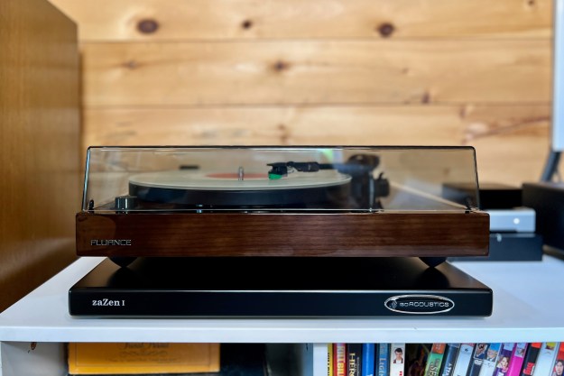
Q1. How long does the turntable measure from end to end?
A) 63.4 cm
B) 43.7 cm
A1. B) 43.7 cm

Q2. For this image, determine the depth of the black isolation platform.
A) 46.4 cm
B) 91.3 cm
A2. B) 91.3 cm

Q3. Camera-to-turntable range?
A) 94.2 cm
B) 185.0 cm
A3. A) 94.2 cm

Q4. If I drew a straight line from the turntable at 282,204 to the black isolation platform at 278,289, how long would it be?
A) 9.7 cm
B) 4.5 cm
C) 2.1 cm
A4. A) 9.7 cm

